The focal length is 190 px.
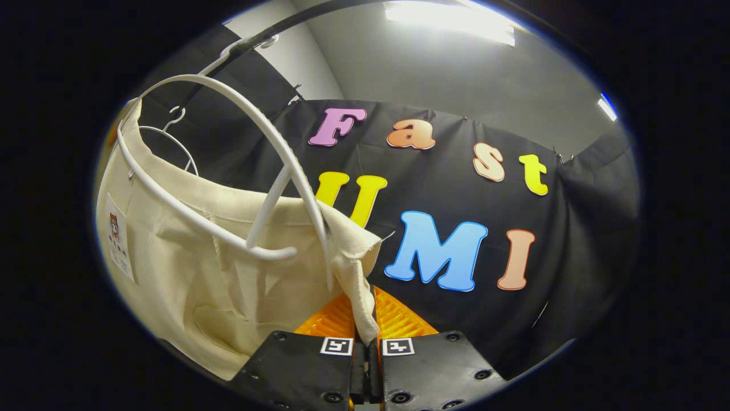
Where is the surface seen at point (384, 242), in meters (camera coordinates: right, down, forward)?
(0.065, 0.135, 0.660)

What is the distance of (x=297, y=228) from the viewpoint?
0.143 meters

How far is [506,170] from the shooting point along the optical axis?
68.0 centimetres

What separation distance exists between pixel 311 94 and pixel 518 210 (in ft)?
7.397

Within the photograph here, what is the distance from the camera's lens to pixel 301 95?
1442 millimetres

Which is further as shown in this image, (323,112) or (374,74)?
(374,74)

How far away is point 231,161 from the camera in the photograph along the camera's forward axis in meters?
1.033

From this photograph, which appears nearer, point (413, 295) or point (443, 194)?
point (413, 295)

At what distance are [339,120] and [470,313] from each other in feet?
4.157

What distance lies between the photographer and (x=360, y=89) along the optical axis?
2.166 m

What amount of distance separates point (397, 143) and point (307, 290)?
0.816m

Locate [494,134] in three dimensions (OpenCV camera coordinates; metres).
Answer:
(0.726, -0.486, 0.764)

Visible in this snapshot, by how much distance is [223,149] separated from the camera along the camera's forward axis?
920 mm

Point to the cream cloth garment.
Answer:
(189, 250)

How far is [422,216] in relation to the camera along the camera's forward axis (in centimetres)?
66.9

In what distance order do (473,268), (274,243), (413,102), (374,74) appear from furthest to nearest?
(413,102), (374,74), (473,268), (274,243)

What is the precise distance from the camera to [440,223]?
65.3 centimetres

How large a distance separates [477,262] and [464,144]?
630 millimetres
